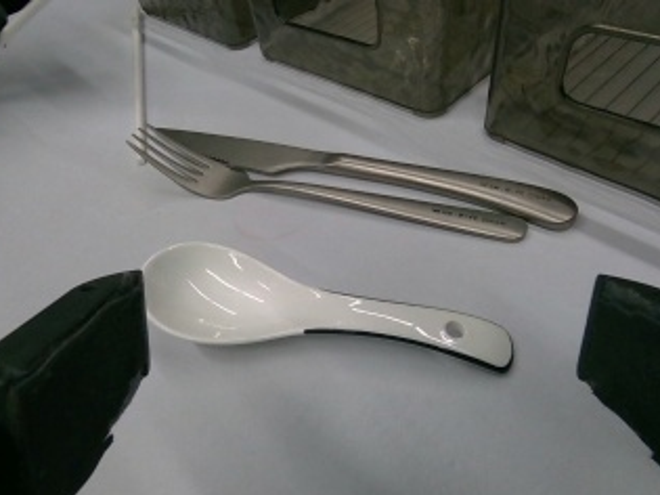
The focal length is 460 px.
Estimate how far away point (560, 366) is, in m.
0.145
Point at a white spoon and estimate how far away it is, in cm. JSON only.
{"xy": [223, 300], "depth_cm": 17.7}
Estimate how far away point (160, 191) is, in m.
0.240
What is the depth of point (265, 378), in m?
0.160
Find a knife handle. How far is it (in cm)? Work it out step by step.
Pixel: (537, 204)
Edges: (336, 155), (575, 215)
Apparent size = sqrt((575 - 336)^2 + (215 - 155)^2) = 246 px
True size: about 10.9 cm
Distance from the camera = focal length * true size / apparent size = 460 * 10.9 / 246 = 20.4 cm
